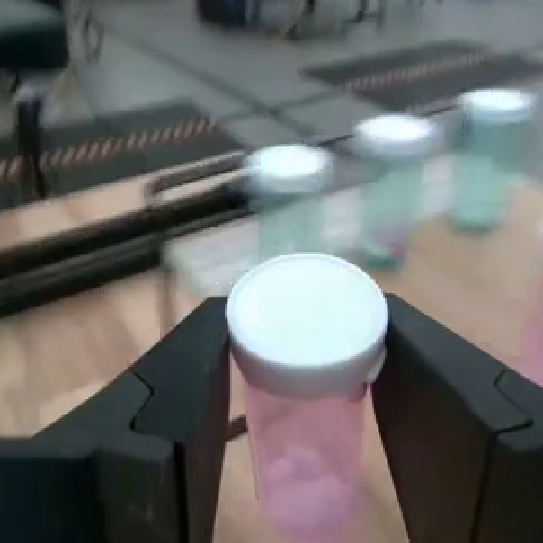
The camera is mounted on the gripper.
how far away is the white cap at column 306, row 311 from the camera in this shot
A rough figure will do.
Approximately 93 mm.
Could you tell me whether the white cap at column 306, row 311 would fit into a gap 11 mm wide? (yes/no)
No.
